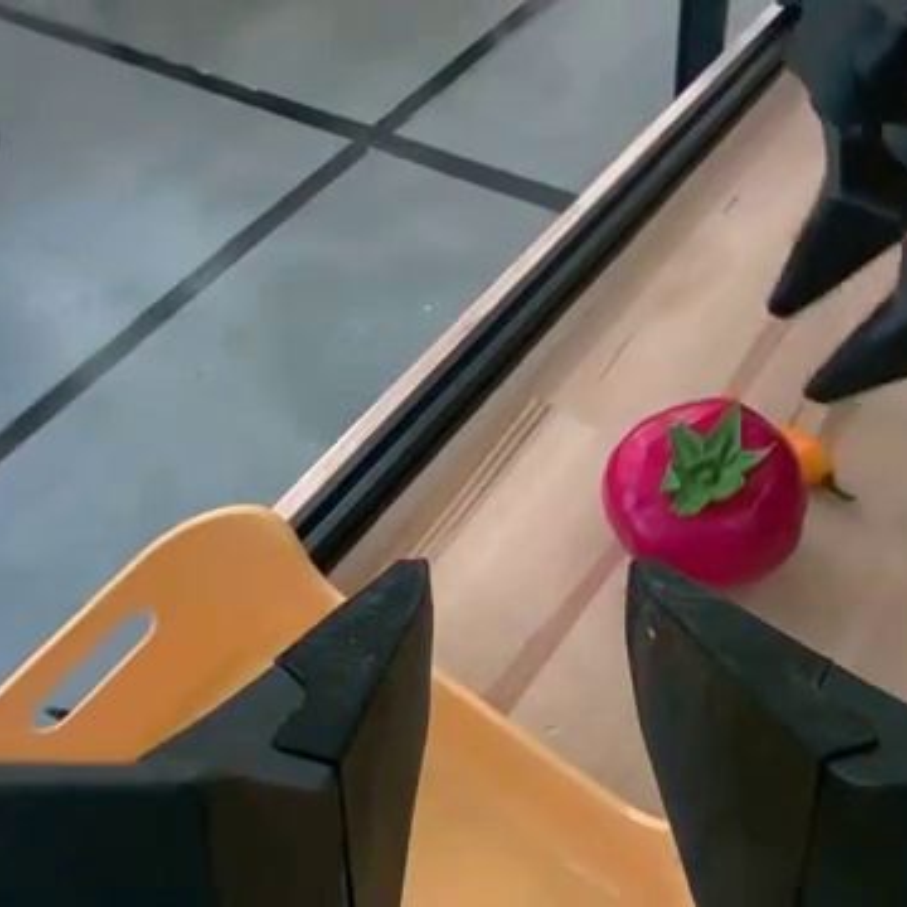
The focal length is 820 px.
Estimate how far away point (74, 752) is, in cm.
26.0
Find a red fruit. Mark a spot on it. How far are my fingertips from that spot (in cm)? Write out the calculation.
Where the fingertips would meet: at (539, 603), depth ≈ 11.0 cm
Red fruit: at (696, 520), depth ≈ 26.4 cm
Ahead = object depth - fingertip depth = 26.4 - 11.0 = 15.4 cm
Right of the fingertips ≈ 6.5 cm
Down from the fingertips ≈ 0.0 cm
Total distance = √(ahead² + right² + down²) = √(15.4² + 6.5² + 0.0²) = 16.7 cm
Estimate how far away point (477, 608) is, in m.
0.32
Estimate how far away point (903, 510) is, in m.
0.31
